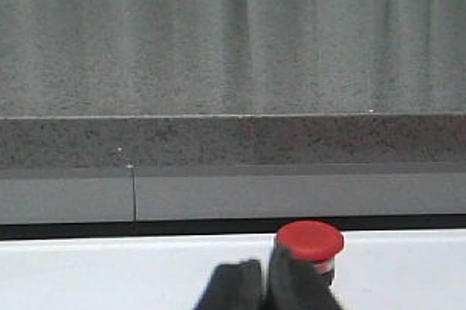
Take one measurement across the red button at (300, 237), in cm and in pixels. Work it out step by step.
Real size ~ 3.7 cm
Endpoints: (276, 233), (342, 246)
Size in the image = sqrt((342 - 276)**2 + (246 - 233)**2) = 67 px
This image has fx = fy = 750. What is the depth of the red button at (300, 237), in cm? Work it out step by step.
Depth = focal length * real size / size in the image = 750 * 3.7 / 67 = 41.4 cm
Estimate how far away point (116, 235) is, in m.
0.586
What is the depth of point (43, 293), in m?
0.499
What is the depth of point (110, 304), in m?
0.488
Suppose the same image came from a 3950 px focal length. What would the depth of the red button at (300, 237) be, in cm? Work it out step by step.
Depth = focal length * real size / size in the image = 3950 * 3.7 / 67 = 218.1 cm
